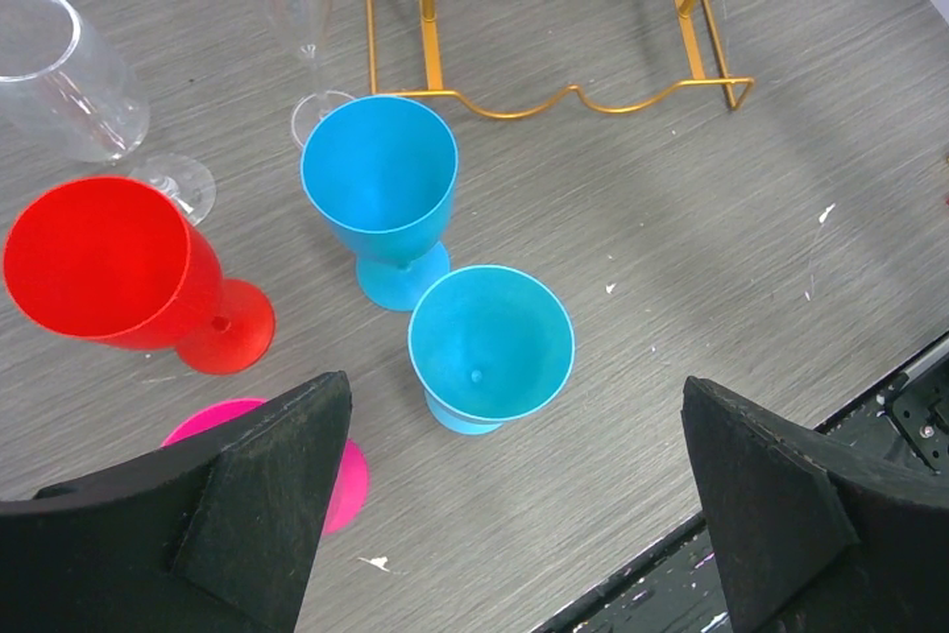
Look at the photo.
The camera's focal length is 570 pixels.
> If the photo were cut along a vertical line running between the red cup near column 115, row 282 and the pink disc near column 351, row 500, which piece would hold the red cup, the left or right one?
left
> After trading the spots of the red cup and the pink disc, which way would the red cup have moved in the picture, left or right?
right
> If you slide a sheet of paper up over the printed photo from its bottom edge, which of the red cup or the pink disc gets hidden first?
the pink disc
